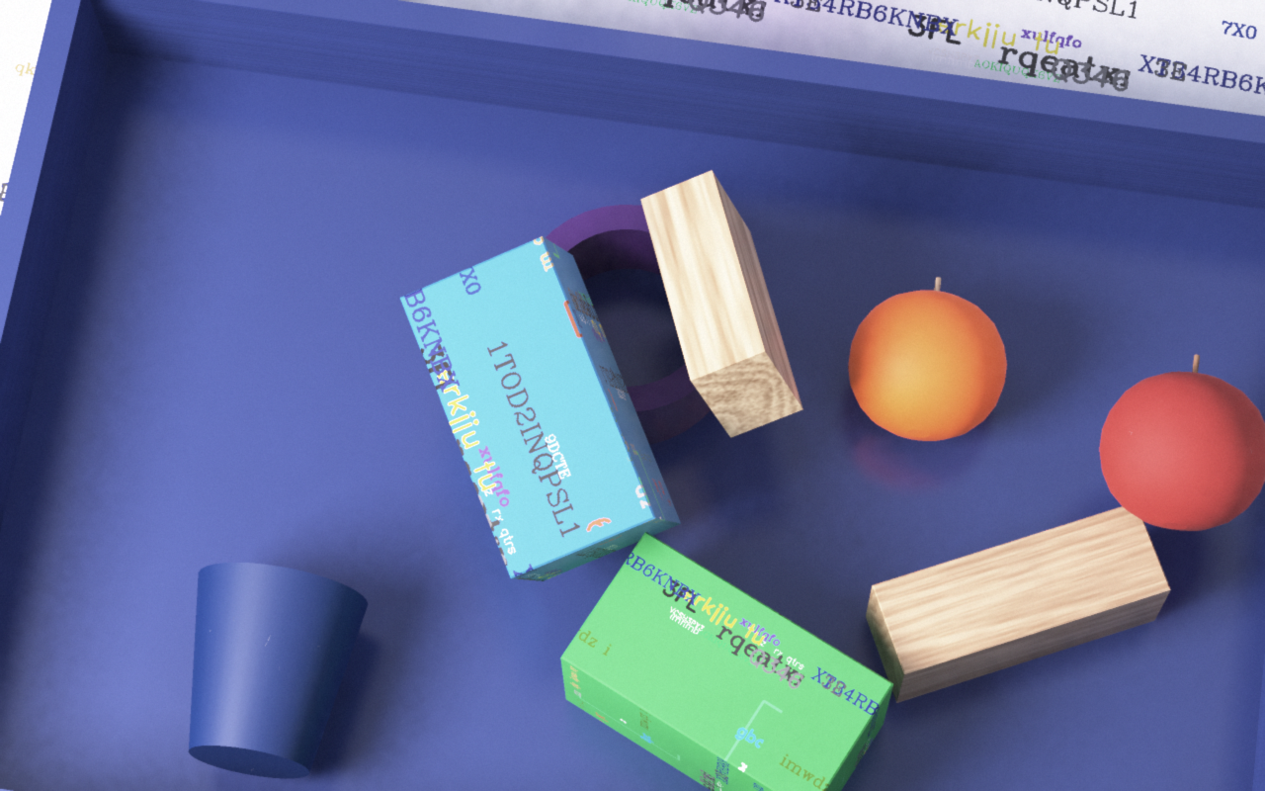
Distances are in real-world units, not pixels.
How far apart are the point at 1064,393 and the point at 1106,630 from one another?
11.8 centimetres

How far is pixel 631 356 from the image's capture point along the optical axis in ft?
4.860

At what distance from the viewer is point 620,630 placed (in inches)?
53.61

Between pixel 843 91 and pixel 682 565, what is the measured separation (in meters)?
0.238

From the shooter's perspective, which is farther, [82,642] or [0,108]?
[0,108]

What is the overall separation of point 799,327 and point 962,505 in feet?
0.372

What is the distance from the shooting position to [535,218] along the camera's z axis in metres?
1.505

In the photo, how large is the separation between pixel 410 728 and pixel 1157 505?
34.4 centimetres

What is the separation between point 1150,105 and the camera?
4.731ft

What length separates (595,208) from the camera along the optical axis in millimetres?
1506

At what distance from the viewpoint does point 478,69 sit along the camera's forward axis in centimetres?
149.0

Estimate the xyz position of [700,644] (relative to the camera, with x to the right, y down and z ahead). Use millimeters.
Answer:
(29, 106, 1359)

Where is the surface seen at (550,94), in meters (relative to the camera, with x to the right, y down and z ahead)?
(-0.038, -0.142, 1.503)

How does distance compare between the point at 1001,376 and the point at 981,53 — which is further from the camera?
the point at 981,53

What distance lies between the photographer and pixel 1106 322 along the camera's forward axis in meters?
1.484

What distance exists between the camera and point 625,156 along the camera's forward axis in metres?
1.515
